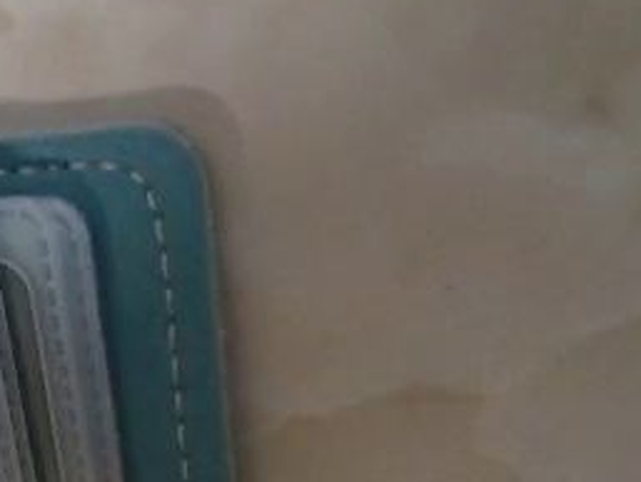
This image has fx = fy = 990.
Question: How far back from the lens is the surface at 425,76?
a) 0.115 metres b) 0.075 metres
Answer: b

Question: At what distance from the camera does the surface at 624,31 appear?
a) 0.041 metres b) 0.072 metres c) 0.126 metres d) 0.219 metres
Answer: b

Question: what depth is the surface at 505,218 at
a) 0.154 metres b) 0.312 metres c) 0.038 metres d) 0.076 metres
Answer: d

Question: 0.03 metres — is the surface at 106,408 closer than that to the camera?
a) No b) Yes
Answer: a

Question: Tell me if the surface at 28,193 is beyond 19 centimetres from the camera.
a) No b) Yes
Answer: a

